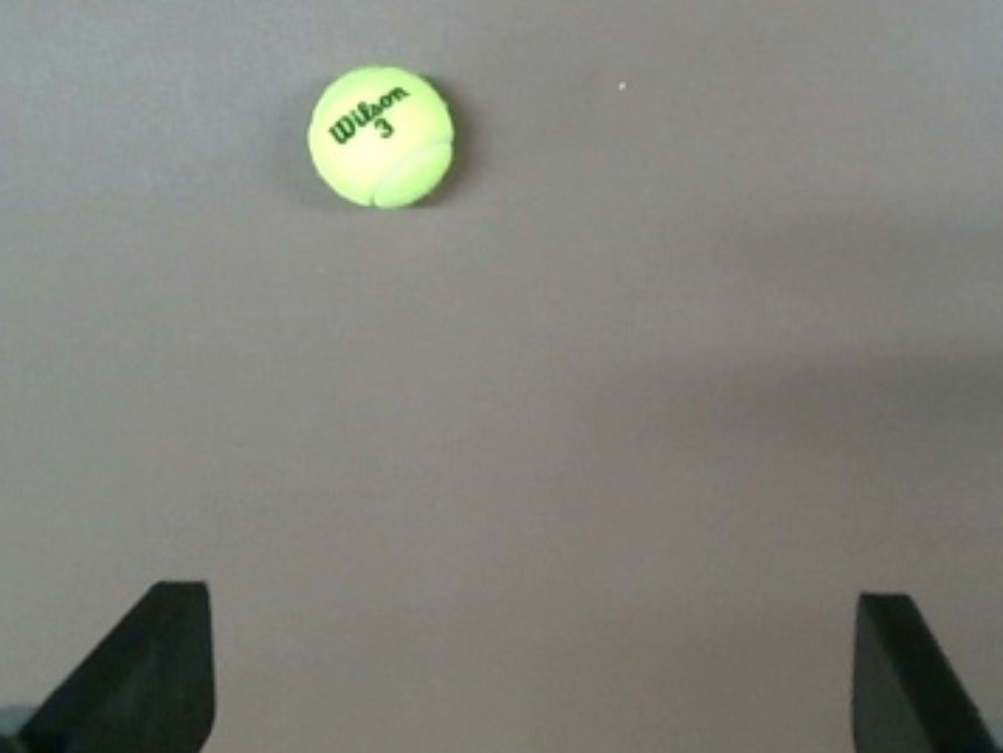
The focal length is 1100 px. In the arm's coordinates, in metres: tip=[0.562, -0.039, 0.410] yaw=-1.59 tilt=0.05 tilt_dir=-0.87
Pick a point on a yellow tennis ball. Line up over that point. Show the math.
Yellow tennis ball: pixel (378, 136)
Where the gripper would land: (557, 315)
Offset right in the picture ~ -0.080 m
Offset up in the picture ~ 0.092 m
Picture right, in the arm's axes = (cos(yaw), sin(yaw)) = (cos(-1.59), sin(-1.59)) = (-0.019, -1.000)
Picture up, in the arm's axes = (-sin(yaw), cos(yaw)) = (1.000, -0.019)
Move = offset right * picture right + offset up * picture up = -0.080 * (-0.019, -1.000) + 0.092 * (1.000, -0.019) = (0.094, 0.078) m
Target = tip + move = (0.562, -0.039) + (0.094, 0.078) = (0.656, 0.039) m
Length of the move = sqrt(0.094**2 + 0.078**2) = 0.122 m
Already lined up (within 0.02 m)? 0.122 >= 0.02, so no
